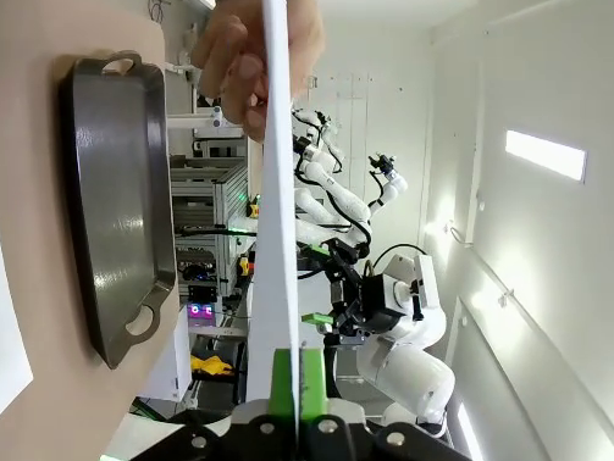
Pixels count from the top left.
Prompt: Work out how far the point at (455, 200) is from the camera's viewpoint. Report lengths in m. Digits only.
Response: 4.64

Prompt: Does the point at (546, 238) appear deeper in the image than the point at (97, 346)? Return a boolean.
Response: true

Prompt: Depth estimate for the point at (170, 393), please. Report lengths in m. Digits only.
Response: 2.00

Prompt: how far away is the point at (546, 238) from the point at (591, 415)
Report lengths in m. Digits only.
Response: 1.29

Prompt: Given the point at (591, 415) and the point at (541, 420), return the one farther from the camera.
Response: point at (541, 420)

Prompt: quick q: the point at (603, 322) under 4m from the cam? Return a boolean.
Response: true

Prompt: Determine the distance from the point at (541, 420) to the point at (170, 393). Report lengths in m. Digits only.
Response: 2.50

